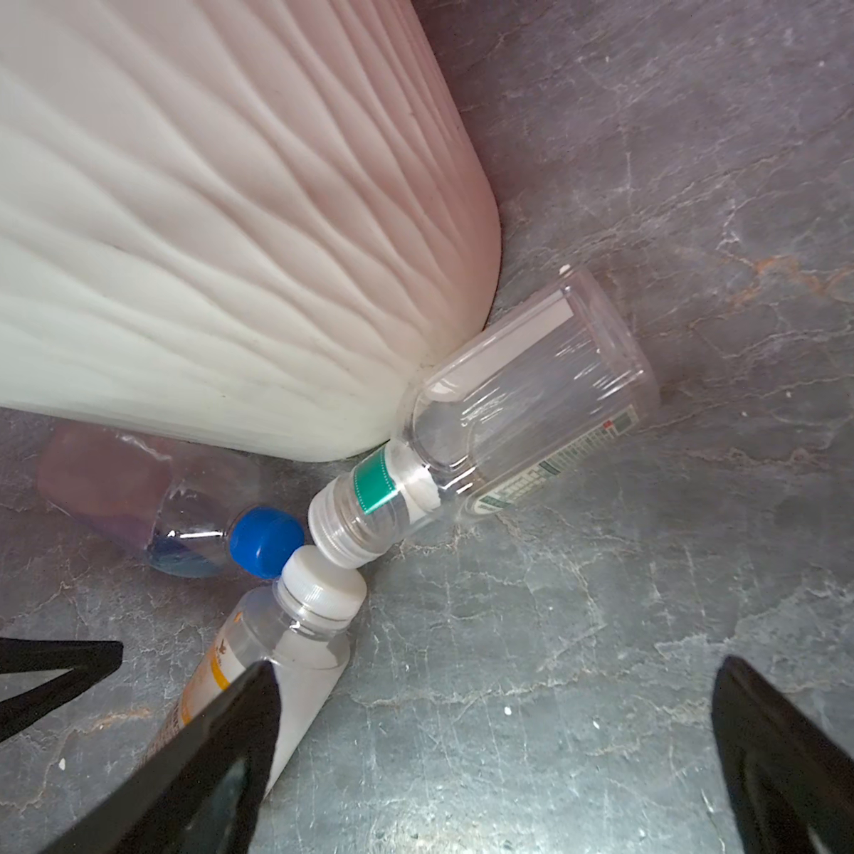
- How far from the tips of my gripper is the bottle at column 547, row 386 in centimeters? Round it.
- 11 centimetres.
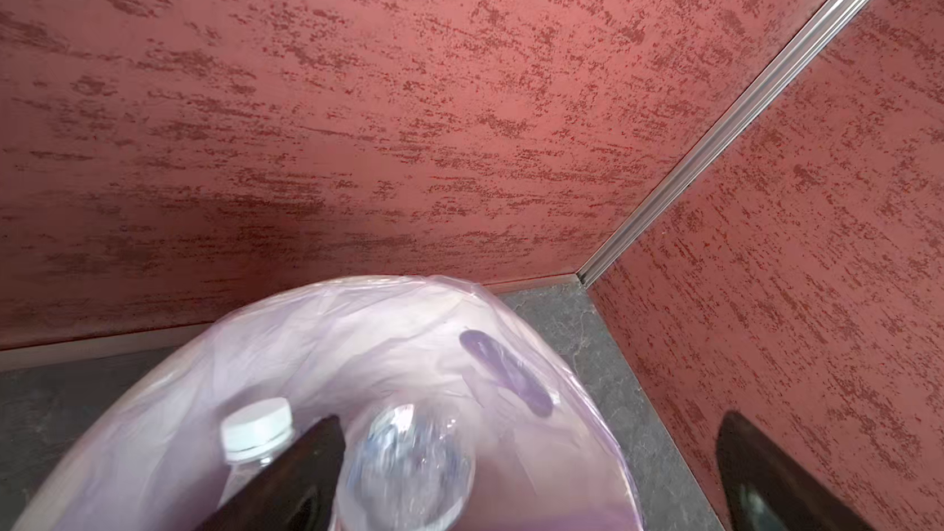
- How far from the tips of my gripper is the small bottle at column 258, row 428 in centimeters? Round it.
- 22 centimetres.
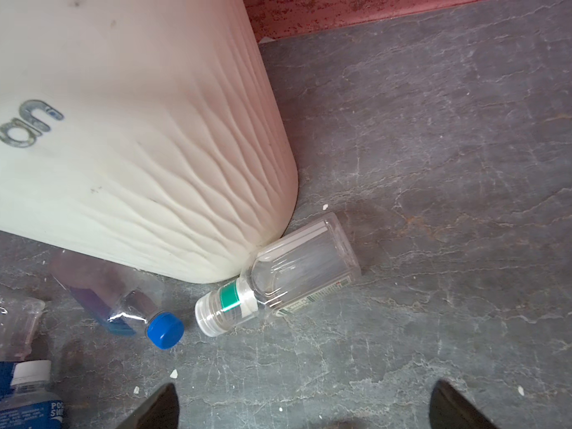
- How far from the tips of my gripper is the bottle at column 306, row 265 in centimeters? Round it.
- 15 centimetres.
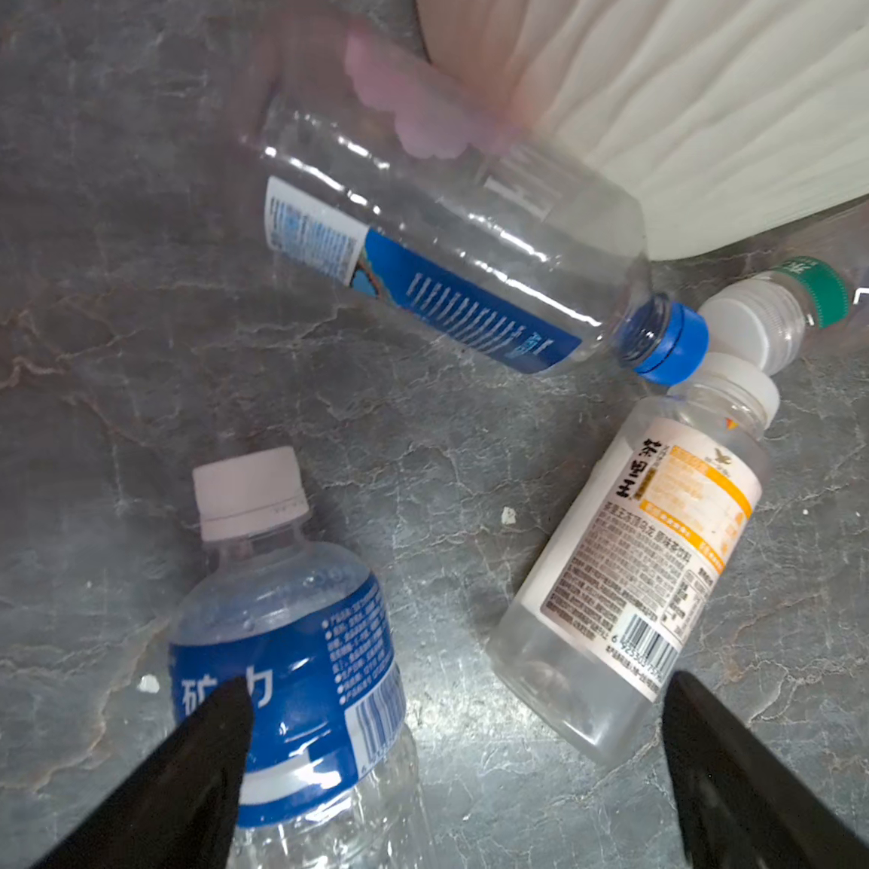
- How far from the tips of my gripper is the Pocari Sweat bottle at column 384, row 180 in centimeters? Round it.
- 13 centimetres.
